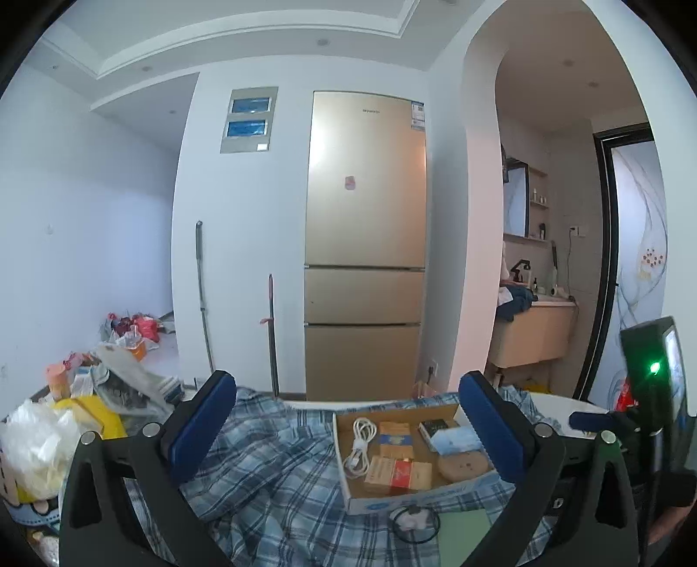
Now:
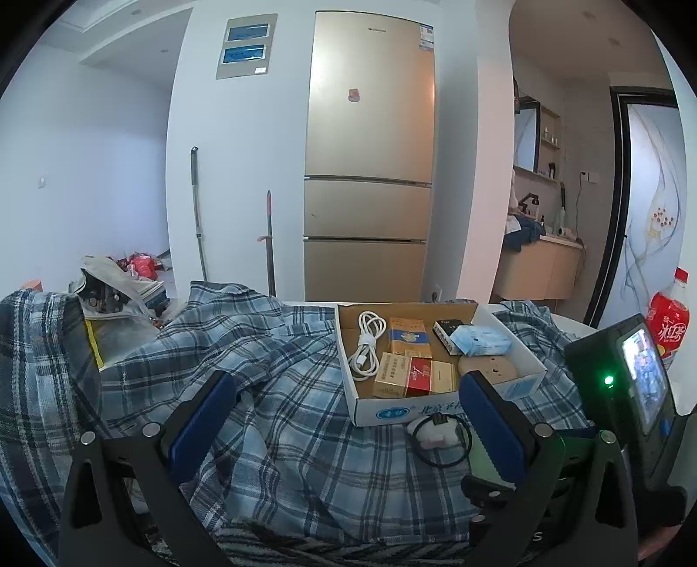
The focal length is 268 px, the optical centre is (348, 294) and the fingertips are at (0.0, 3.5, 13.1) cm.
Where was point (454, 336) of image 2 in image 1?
[433, 439]
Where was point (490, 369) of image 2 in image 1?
[464, 463]
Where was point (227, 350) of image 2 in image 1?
[245, 453]
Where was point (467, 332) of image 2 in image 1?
[444, 436]
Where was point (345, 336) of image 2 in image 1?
[341, 440]
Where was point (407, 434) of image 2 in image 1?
[389, 520]
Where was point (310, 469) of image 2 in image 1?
[316, 546]
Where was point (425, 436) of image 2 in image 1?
[402, 522]
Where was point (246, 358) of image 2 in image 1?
[261, 461]
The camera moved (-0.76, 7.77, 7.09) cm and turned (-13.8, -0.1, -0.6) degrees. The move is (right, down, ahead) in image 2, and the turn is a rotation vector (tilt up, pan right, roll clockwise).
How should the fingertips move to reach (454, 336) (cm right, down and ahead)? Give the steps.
In image 1: (433, 439)
Lens distortion: too large to triangulate
Estimated depth ≈ 32.1 cm
Right of the camera ≈ 13.5 cm
Down from the camera ≈ 5.4 cm
Offset = (right, down, depth) − fingertips = (13.5, 5.4, 32.1) − (0.0, 3.5, 13.1) = (13.5, 1.9, 19.0) cm
Would the fingertips close on that exact spot? no
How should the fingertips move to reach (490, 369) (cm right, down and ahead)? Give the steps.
In image 1: (464, 463)
Lens distortion: too large to triangulate
Estimated depth ≈ 29.2 cm
Right of the camera ≈ 17.8 cm
Down from the camera ≈ 9.4 cm
Offset = (right, down, depth) − fingertips = (17.8, 9.4, 29.2) − (0.0, 3.5, 13.1) = (17.8, 5.9, 16.1) cm
Would the fingertips close on that exact spot? no
